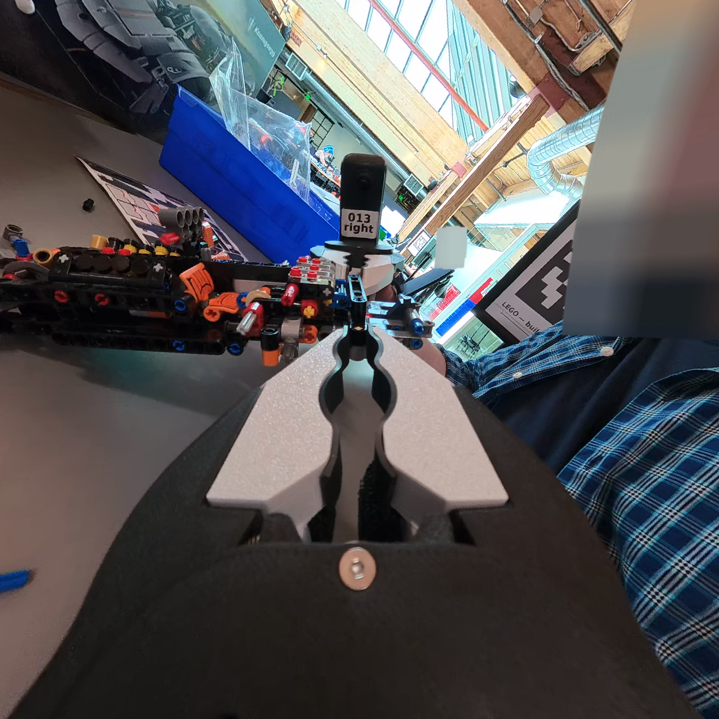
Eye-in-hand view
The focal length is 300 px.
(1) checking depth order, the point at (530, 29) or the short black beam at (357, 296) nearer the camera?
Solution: the short black beam at (357, 296)
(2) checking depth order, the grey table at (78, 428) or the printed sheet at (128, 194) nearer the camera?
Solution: the grey table
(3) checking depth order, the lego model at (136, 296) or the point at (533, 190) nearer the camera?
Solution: the lego model at (136, 296)
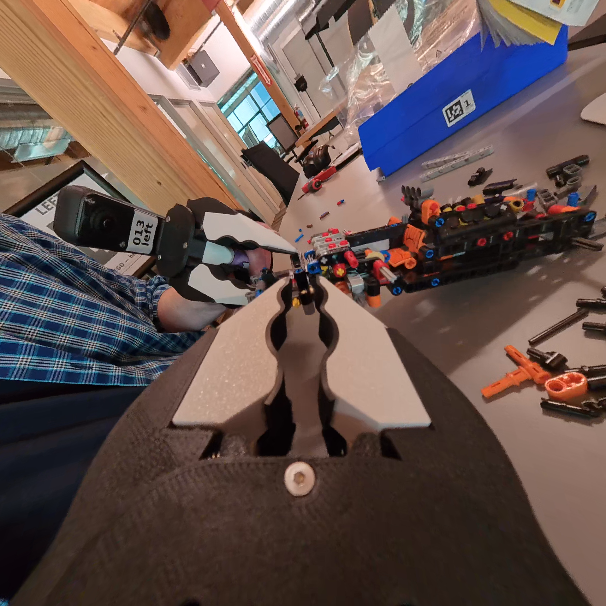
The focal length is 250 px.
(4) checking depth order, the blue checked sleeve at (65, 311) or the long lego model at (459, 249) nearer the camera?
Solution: the long lego model
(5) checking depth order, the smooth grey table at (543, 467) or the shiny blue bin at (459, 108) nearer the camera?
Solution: the smooth grey table
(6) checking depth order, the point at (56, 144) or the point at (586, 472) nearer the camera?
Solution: the point at (586, 472)
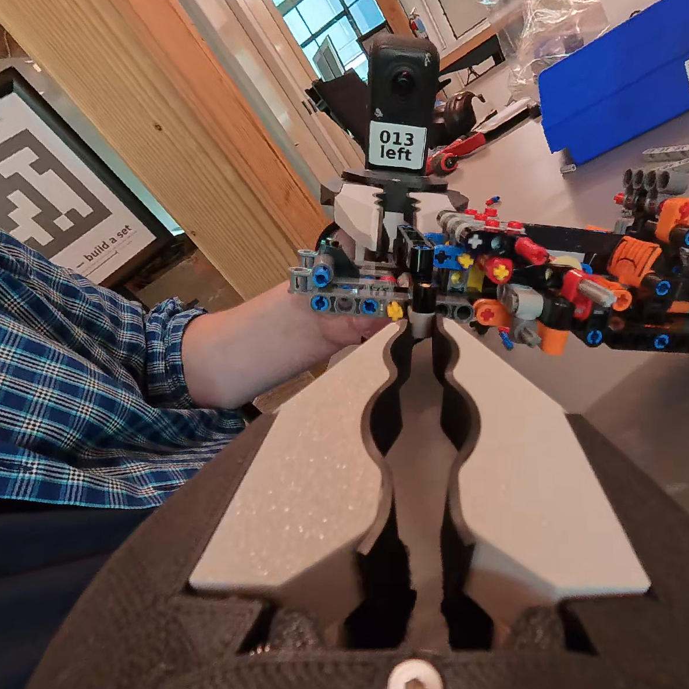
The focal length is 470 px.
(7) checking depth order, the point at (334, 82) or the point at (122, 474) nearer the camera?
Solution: the point at (122, 474)
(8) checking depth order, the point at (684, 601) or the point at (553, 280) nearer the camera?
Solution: the point at (684, 601)
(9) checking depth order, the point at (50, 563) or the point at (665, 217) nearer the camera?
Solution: the point at (665, 217)
